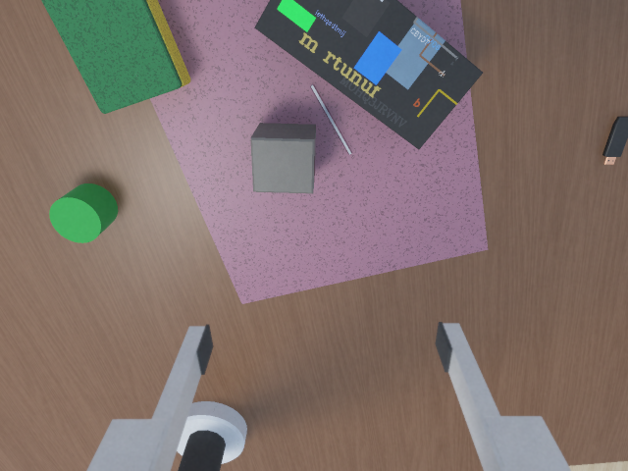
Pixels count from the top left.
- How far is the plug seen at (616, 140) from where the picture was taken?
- The depth is 34.0 centimeters.
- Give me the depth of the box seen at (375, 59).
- Around 28.2 centimeters.
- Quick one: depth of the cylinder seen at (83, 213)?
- Around 35.3 centimeters.
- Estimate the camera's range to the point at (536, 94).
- I'd say 33.1 centimeters.
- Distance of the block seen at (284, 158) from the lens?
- Roughly 30.6 centimeters from the viewpoint.
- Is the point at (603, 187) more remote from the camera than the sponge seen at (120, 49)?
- Yep
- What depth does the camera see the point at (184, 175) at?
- About 36.7 centimeters.
